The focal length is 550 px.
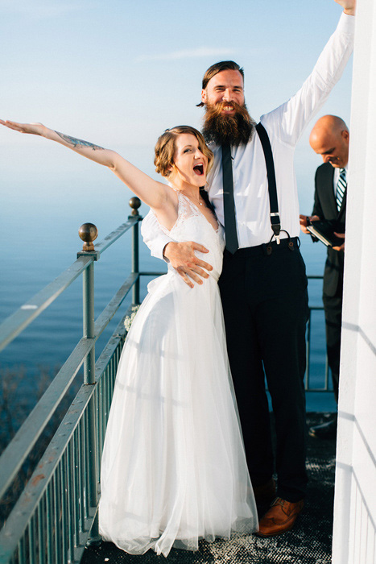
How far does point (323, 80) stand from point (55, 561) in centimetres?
194

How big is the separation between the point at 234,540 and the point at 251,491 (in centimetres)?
19

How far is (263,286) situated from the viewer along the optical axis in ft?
7.28

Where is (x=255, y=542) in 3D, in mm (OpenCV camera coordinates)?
(268, 1032, 2189)

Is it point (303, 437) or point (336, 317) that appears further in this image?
point (336, 317)

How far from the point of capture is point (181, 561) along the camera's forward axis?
207cm

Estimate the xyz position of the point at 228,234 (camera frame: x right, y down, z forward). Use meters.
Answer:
(0.16, -0.19, 2.24)

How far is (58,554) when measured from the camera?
5.47ft

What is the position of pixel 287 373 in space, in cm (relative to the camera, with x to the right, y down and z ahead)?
(41, 38, 230)

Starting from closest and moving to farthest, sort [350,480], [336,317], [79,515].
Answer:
[350,480] < [79,515] < [336,317]

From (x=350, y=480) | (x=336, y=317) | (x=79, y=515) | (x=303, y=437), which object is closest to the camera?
(x=350, y=480)

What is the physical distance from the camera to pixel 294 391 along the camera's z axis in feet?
7.57

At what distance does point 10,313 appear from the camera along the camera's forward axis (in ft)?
3.59

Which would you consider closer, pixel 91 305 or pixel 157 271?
pixel 91 305

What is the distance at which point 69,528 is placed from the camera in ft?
5.81

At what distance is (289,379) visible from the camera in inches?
90.6

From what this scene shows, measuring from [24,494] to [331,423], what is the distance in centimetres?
245

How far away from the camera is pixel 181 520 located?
209cm

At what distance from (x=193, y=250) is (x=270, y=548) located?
120 centimetres

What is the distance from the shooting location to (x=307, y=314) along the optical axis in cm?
258

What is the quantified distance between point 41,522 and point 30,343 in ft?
84.2

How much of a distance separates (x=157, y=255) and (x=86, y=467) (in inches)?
33.9

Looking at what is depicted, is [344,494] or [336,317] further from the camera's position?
[336,317]
